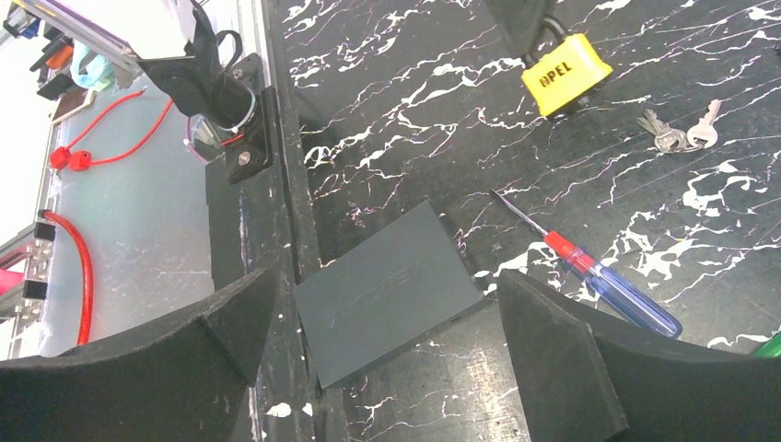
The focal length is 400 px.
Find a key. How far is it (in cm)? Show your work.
Location: (668, 137)
Opposite edges: (638, 118), (685, 150)
Size in the image = √((685 − 638)² + (150 − 118)²) = 57 px
Physical size ≈ 4.1 cm
Depth = focal length × physical size ÷ size in the image = 400 × 4.1 ÷ 57 = 28.8 cm
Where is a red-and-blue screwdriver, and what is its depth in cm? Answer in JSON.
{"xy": [627, 299], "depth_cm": 26.5}
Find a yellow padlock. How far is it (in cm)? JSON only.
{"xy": [560, 77], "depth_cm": 26.5}
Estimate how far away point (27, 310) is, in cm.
65.2
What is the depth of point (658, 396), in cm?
6.1
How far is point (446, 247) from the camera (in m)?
0.327
